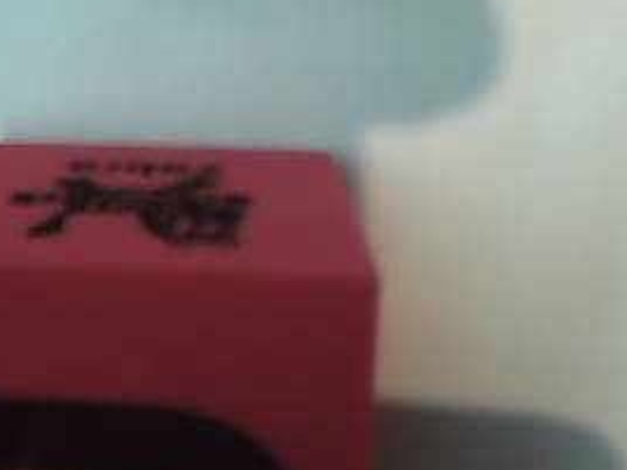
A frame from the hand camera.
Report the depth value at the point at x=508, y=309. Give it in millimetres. 138 millimetres.
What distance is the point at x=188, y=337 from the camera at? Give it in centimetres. Approximately 8.4 centimetres.
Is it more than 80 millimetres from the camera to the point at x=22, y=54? yep
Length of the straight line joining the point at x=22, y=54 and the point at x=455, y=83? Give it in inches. About 2.2 inches apart.
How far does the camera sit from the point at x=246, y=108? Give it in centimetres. The point at x=246, y=108 sits about 13.5 centimetres away.
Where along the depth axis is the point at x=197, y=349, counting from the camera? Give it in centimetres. I'd estimate 8.4 centimetres.
